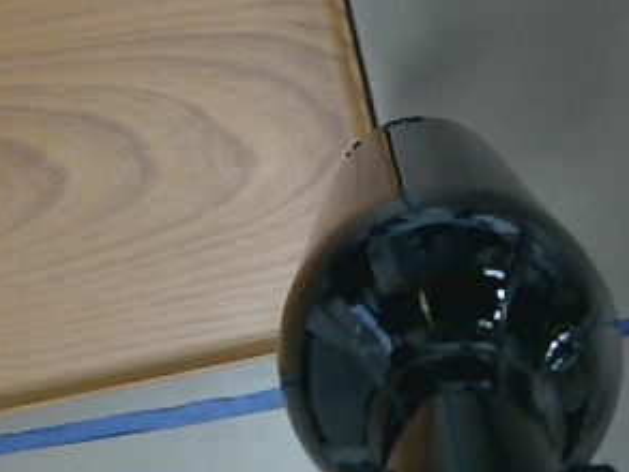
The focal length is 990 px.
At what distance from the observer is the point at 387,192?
0.22 metres

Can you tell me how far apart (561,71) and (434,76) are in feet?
0.19

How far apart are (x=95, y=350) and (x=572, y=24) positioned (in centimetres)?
27.6

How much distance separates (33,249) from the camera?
1.616 ft

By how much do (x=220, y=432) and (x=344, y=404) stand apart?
31.4cm

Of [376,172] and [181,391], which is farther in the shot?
[181,391]

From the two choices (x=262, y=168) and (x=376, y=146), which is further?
(x=262, y=168)

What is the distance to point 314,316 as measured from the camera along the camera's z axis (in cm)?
20.3

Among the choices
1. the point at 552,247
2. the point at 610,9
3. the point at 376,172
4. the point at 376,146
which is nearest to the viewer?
the point at 552,247

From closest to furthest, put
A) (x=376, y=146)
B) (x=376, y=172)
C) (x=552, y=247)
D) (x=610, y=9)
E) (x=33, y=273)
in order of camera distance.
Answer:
(x=552, y=247), (x=376, y=172), (x=376, y=146), (x=610, y=9), (x=33, y=273)

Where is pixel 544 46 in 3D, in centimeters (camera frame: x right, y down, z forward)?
(10.6, -8.8, 44.9)

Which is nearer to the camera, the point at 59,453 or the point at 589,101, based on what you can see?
the point at 589,101

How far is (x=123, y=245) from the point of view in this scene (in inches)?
19.19

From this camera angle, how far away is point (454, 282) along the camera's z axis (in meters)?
0.19

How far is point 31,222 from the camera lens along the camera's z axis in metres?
0.49

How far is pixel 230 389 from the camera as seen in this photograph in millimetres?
494

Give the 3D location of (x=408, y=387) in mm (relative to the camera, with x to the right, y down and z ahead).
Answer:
(17, 27, 176)

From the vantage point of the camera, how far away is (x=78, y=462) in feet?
1.67

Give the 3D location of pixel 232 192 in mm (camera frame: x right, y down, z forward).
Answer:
(-38, -21, 476)

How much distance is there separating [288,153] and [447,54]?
0.288 ft

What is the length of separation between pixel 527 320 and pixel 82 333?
34.2cm

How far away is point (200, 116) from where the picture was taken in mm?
472

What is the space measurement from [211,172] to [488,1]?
0.15 metres
